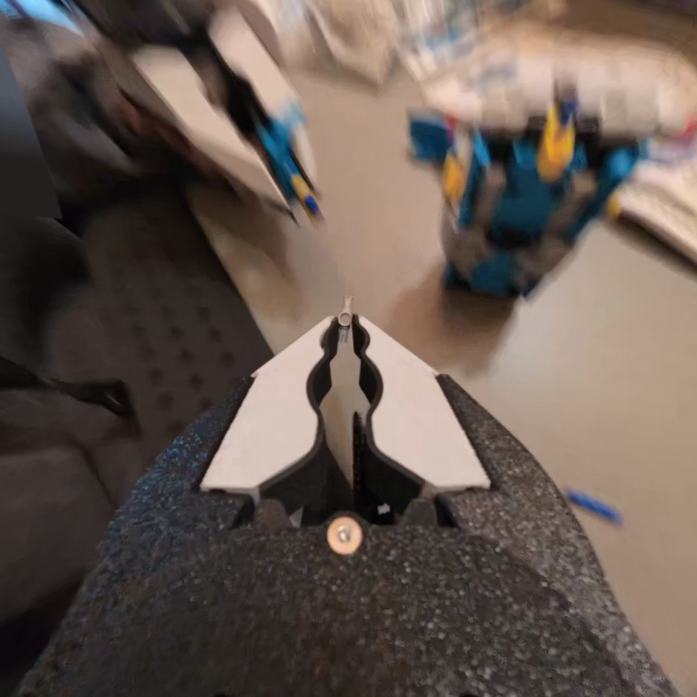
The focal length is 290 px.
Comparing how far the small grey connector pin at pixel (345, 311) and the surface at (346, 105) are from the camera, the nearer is the small grey connector pin at pixel (345, 311).
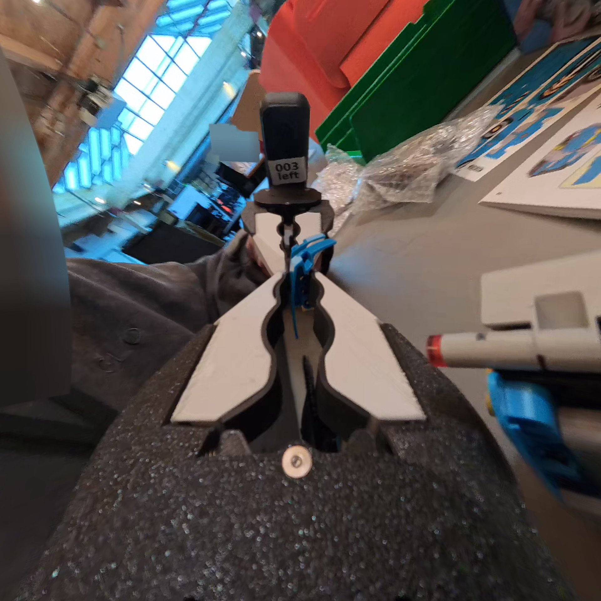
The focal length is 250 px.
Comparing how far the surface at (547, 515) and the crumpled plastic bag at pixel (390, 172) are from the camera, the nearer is the surface at (547, 515).
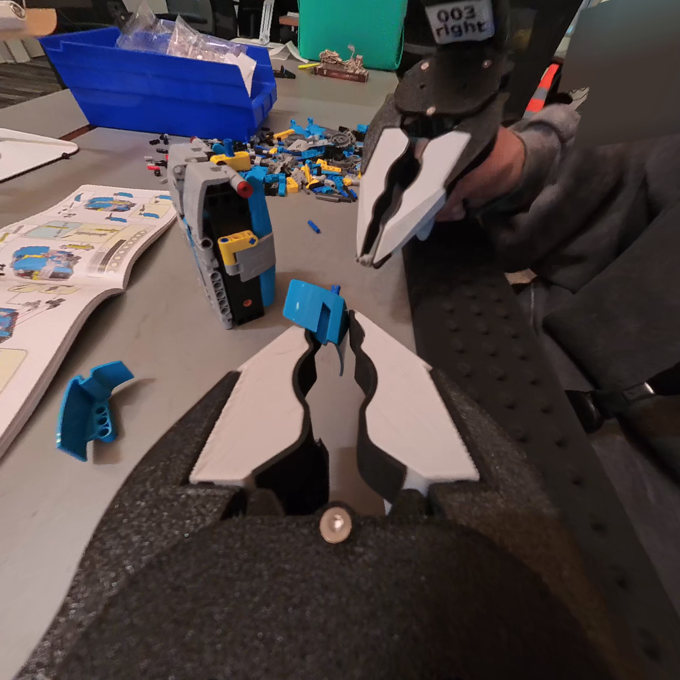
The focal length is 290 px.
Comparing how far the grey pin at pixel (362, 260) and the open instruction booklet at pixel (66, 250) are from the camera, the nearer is the grey pin.
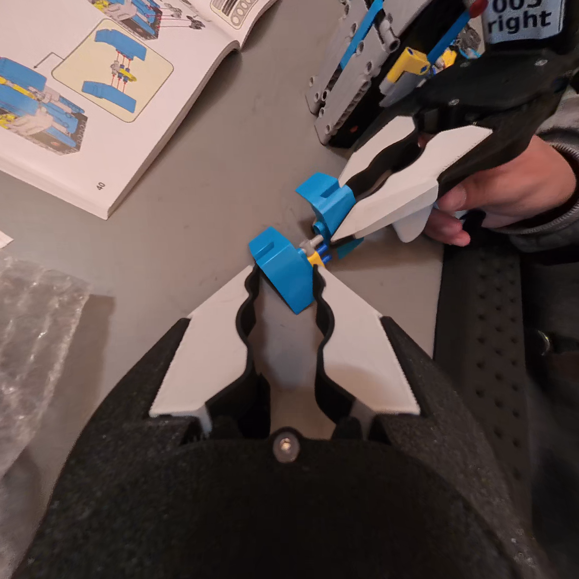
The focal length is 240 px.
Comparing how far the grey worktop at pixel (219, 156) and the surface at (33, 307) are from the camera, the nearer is the surface at (33, 307).
